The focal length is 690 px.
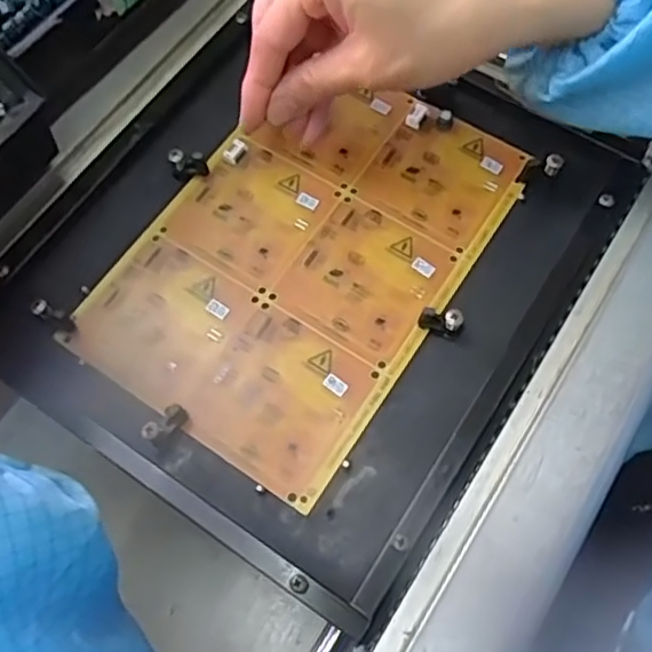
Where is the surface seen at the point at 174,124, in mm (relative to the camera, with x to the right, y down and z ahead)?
(-80, -107, 365)

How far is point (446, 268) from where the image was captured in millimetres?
335

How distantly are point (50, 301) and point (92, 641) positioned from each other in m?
0.17

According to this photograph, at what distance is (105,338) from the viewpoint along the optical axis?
32.1 centimetres

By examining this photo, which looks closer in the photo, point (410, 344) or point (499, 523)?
point (499, 523)

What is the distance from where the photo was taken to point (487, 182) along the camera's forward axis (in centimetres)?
35.2

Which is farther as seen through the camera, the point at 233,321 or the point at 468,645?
the point at 233,321

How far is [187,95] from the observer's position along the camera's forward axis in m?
0.37

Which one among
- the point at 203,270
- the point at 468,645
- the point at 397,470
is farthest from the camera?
the point at 203,270

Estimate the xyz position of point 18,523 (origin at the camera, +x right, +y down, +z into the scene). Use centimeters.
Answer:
(-8.3, 5.3, 18.7)

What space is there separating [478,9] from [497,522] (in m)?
0.20

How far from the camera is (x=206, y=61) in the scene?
378mm

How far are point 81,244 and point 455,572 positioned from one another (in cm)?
22.8

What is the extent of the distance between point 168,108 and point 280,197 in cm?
8.1

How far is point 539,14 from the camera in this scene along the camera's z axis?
0.882 feet

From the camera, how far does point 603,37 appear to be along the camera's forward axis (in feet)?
0.92

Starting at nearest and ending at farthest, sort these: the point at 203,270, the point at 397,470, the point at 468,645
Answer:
the point at 468,645 → the point at 397,470 → the point at 203,270

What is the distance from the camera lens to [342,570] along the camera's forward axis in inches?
11.03

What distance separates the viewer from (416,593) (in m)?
0.28

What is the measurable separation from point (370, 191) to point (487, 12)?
0.347 ft

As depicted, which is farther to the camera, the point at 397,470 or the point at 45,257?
the point at 45,257

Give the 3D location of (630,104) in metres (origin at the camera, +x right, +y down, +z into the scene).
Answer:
(0.129, -0.094, 0.296)
